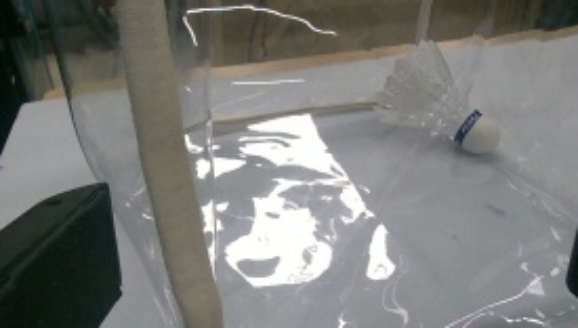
Q: What's the distance from my viewpoint to the surface at <232, 270>?
A) 32.1 cm B) 21.0 cm
A: B
Q: distance camera the surface at <362, 154>
A) 53.5 cm B) 30.7 cm
A: B
Q: Which is nearest the camera out of the surface at <499, 259> and the surface at <192, 211>?
A) the surface at <192, 211> B) the surface at <499, 259>
A: A
